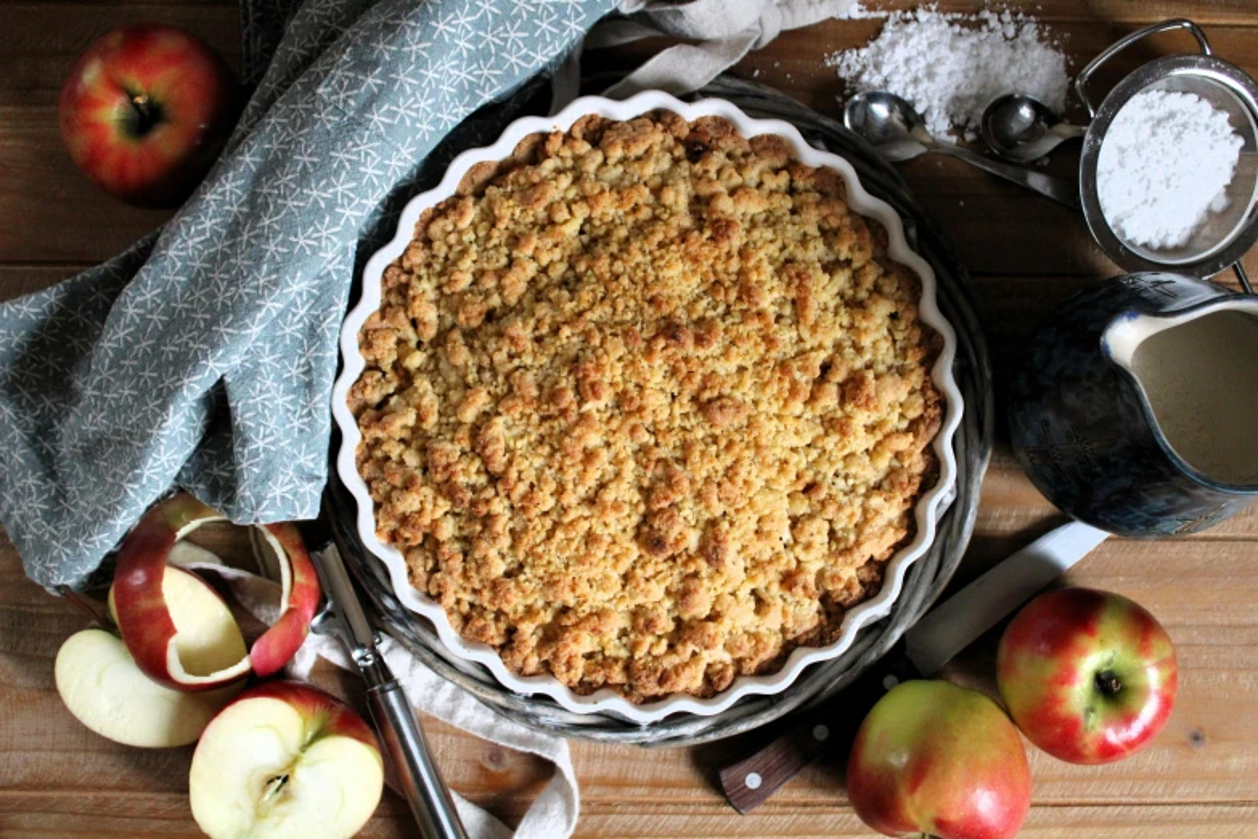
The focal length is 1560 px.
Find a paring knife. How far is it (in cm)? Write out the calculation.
Position in the image: (906, 661)
Endpoints: (730, 799), (1090, 526)
Size in pixels = sqrt((1090 - 730)^2 + (799 - 526)^2) = 452 px
True size: about 21.1 cm
Distance from the camera = focal length * true size / size in pixels = 1560 * 21.1 / 452 = 72.8 cm
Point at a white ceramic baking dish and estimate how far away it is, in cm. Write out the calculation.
Position in the image: (608, 695)
Endpoints: (343, 347), (955, 478)
Size in pixels = sqrt((955 - 343)^2 + (478 - 347)^2) = 626 px
True size: about 26.6 cm
Distance from the camera = focal length * true size / size in pixels = 1560 * 26.6 / 626 = 66.3 cm
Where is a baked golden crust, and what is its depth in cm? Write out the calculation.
Position in the image: (645, 407)
Endpoints: (457, 629), (837, 175)
Size in pixels = sqrt((837 - 457)^2 + (629 - 175)^2) = 592 px
True size: about 25.2 cm
Distance from the camera = focal length * true size / size in pixels = 1560 * 25.2 / 592 = 66.4 cm
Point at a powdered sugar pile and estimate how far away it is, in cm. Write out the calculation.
Position in the image: (958, 65)
Endpoints: (826, 65), (1064, 65)
Size in pixels = 1064 - 826 = 238 px
True size: about 11.1 cm
Distance from the camera = focal length * true size / size in pixels = 1560 * 11.1 / 238 = 72.8 cm
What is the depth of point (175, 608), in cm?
71.6
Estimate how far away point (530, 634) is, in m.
0.67
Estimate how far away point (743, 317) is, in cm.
66.5
